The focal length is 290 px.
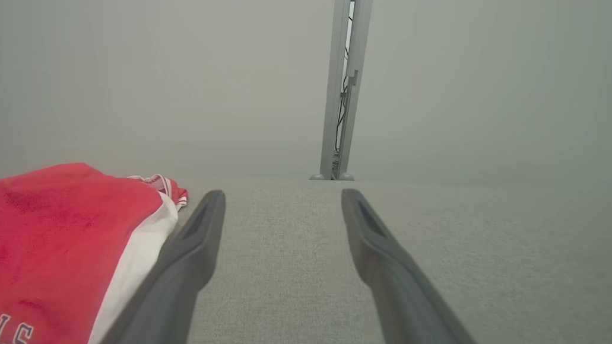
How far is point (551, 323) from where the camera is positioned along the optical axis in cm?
22.8

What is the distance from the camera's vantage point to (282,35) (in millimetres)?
603

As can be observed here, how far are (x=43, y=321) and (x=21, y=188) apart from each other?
14.2 centimetres

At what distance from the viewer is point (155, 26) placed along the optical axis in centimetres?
58.0

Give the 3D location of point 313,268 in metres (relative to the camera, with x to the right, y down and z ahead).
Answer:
(0.007, 0.089, 0.266)

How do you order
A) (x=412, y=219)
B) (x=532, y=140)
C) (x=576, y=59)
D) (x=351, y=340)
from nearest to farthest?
(x=351, y=340), (x=412, y=219), (x=576, y=59), (x=532, y=140)

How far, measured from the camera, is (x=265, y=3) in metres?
0.575

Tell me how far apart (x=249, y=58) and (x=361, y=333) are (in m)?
0.567

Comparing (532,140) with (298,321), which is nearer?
(298,321)

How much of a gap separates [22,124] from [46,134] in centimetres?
6.0

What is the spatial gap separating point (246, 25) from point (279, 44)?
76 mm

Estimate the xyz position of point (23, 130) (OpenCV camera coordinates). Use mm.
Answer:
(-699, -103, 658)

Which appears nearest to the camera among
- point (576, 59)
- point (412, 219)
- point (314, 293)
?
point (314, 293)

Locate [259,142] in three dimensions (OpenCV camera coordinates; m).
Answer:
(-0.113, -0.070, 0.702)

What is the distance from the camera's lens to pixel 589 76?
2.162ft

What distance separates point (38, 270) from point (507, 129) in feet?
2.863

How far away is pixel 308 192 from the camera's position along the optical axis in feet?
1.335

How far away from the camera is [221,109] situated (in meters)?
0.662

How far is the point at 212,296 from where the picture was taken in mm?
232

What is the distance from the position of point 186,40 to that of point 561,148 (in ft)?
3.026

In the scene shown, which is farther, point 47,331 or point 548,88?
point 548,88

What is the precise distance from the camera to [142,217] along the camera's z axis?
238 mm
